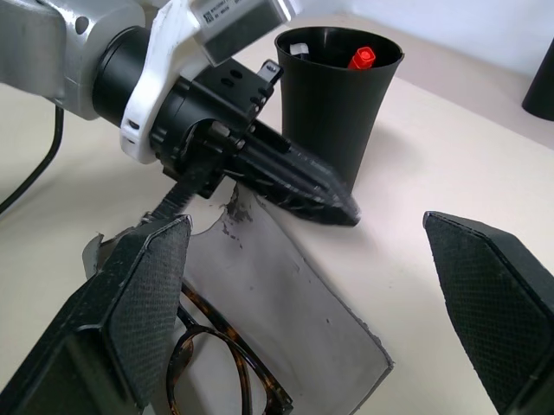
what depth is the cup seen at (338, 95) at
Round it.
Around 20 cm.

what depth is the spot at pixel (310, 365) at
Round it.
Around 18 cm.

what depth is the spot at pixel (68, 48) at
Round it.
Around 14 cm.

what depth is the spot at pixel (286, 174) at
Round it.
Around 16 cm.

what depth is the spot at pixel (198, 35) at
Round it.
Around 13 cm.

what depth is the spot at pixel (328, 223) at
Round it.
Around 17 cm.

